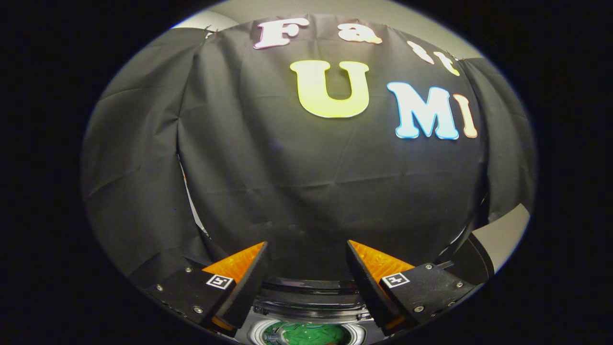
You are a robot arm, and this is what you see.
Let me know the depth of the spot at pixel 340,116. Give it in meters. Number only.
0.548

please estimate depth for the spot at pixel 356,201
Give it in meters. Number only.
0.619

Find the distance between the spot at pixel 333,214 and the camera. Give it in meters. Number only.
0.624

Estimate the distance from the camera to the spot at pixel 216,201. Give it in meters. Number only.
0.527

